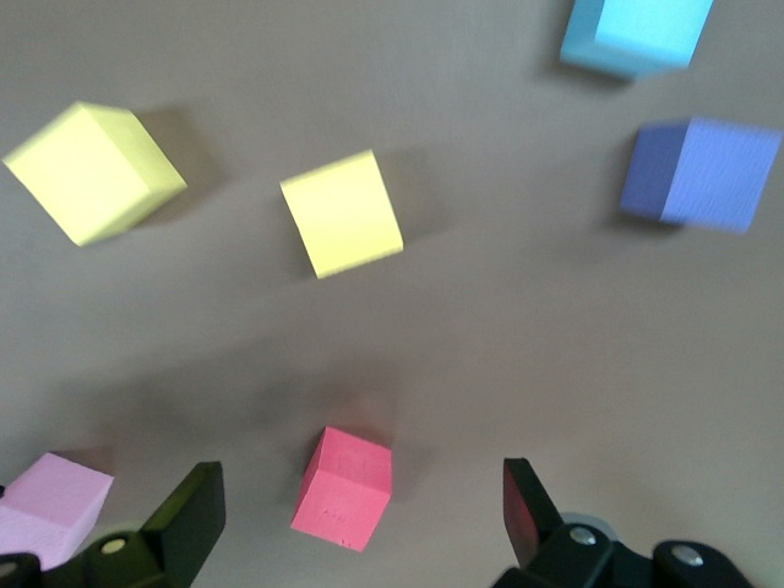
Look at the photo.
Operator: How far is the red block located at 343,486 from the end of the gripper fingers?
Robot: About 0.21m.
